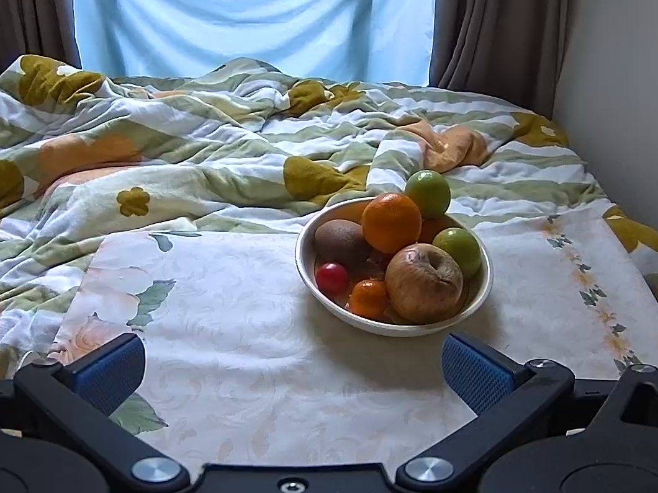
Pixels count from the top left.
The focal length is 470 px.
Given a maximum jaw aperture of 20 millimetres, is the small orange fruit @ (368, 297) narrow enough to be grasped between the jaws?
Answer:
Nope.
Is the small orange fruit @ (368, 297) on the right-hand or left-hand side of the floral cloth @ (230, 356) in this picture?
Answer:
Right.
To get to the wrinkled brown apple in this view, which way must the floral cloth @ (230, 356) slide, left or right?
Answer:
Right.
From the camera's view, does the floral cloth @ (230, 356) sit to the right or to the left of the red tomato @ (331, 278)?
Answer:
Left.
